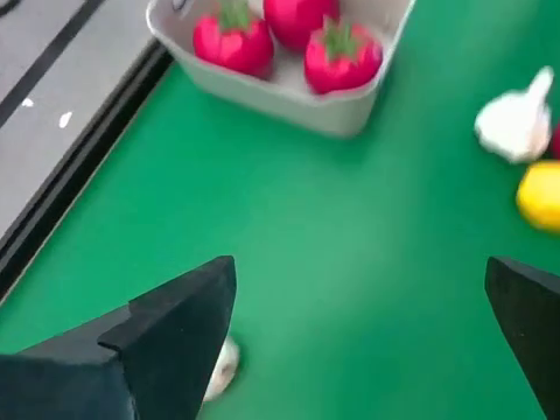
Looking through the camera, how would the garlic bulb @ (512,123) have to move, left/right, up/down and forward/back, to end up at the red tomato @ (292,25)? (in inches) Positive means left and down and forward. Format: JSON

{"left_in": 7, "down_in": -3, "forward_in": 1}

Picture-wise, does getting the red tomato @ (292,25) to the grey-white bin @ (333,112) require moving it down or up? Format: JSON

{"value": "down"}

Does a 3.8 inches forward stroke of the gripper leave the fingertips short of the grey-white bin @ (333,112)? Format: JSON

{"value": true}

